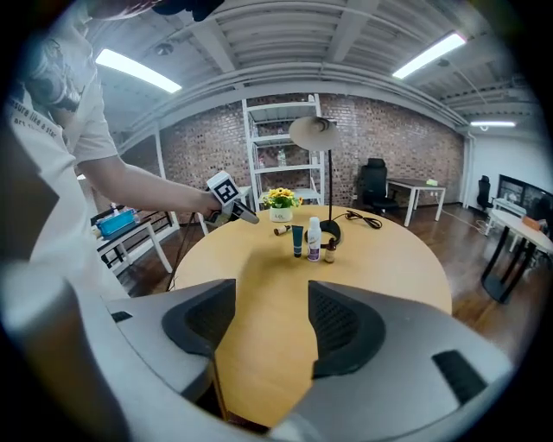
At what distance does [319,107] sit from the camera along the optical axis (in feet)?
4.50

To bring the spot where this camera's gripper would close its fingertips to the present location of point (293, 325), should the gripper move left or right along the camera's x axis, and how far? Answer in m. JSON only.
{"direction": "right", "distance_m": 0.047}

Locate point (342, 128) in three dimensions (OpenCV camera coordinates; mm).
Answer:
(1258, -1601, 1948)

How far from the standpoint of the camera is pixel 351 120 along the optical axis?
1876mm

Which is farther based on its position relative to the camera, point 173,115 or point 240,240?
point 173,115

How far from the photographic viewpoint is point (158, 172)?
2464 millimetres

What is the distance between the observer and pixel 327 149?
0.37m

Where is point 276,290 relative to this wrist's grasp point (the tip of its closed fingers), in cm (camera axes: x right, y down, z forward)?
(1.5, 13.8, 20.0)

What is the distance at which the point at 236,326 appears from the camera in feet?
0.72

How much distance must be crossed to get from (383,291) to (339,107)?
2838 mm

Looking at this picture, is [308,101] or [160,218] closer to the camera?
[308,101]

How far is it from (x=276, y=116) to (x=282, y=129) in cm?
29.6

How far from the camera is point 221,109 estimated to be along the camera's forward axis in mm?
1973

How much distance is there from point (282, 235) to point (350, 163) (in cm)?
237.8

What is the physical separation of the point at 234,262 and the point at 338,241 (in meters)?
0.39

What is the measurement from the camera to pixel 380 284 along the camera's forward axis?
258mm

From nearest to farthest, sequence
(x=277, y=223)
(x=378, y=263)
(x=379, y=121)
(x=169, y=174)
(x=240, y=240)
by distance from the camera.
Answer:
(x=378, y=263) < (x=240, y=240) < (x=277, y=223) < (x=379, y=121) < (x=169, y=174)

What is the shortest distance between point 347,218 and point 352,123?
237.4 cm

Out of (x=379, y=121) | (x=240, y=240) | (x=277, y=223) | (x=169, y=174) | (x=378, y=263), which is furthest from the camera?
(x=169, y=174)

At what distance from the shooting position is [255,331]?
21.1cm

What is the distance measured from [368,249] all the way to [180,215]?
358.3 cm

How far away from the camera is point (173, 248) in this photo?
2.00 meters

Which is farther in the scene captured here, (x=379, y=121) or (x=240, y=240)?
(x=379, y=121)

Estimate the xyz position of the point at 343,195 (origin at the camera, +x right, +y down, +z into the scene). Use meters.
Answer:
(1.378, -0.402, 2.377)

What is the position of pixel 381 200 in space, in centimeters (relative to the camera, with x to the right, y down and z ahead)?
(175.9, -24.7, 176.3)

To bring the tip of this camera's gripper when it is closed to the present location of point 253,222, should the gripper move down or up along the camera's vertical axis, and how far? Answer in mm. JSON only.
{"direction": "up", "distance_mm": 31}

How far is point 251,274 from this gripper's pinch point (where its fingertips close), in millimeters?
296
